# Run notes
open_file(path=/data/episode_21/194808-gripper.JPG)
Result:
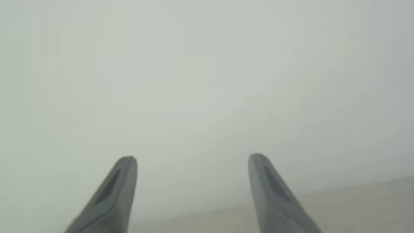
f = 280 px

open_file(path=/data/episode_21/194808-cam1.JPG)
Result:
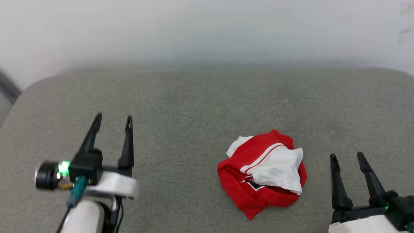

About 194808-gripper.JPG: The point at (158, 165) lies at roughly 24.6 in from the camera.
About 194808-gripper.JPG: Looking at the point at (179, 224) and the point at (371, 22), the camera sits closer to the point at (179, 224).
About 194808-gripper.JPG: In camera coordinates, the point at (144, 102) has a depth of 23.5 in.
